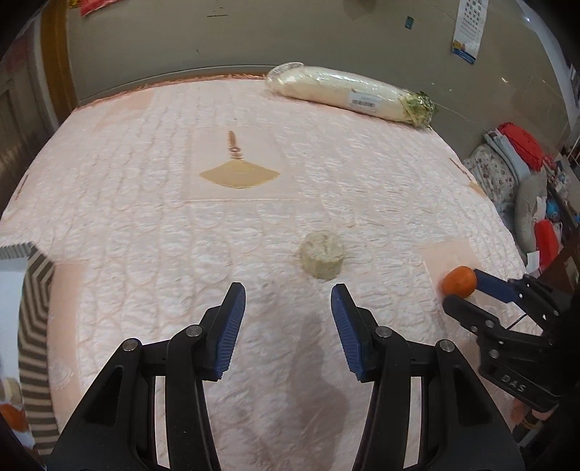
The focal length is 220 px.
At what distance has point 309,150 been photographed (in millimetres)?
247

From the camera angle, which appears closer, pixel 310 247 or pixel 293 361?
pixel 293 361

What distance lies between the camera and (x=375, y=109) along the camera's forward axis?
1.041 ft

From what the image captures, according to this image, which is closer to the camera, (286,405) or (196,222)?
(286,405)

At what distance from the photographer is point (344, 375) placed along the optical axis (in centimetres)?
12.1

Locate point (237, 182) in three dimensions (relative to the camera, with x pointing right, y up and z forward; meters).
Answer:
(-0.046, 0.051, 0.201)

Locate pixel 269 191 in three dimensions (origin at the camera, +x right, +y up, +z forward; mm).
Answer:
(-16, 41, 200)

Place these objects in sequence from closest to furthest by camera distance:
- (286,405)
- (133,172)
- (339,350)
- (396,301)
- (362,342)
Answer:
(362,342), (286,405), (339,350), (396,301), (133,172)

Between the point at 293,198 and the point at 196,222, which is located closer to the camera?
the point at 196,222

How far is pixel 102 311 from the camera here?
114mm

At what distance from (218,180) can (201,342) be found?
0.529 feet

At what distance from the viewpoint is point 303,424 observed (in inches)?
3.94

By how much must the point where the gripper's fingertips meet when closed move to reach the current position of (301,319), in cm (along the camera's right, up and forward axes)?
(1.0, -1.9, 0.9)

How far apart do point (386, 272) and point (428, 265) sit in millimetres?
53

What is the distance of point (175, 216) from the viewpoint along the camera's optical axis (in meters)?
0.170

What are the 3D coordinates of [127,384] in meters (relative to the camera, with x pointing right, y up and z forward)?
(-0.051, -0.047, 0.045)

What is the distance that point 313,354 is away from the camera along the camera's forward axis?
0.418 ft

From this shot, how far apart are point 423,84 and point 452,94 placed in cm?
19.2

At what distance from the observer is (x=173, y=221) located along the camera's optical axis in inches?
6.56

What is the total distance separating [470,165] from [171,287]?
4.765 ft

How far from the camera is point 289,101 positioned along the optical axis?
0.323 metres

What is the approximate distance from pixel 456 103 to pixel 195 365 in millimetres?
1161

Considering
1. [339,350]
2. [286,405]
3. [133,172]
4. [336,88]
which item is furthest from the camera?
[336,88]

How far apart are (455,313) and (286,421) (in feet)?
0.484

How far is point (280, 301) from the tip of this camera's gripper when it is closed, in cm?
1.7

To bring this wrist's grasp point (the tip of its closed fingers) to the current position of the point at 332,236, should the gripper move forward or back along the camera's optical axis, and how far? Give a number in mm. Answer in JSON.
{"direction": "forward", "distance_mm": 29}

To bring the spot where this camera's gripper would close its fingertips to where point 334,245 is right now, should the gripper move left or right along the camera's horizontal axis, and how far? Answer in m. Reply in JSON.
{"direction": "right", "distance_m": 0.034}
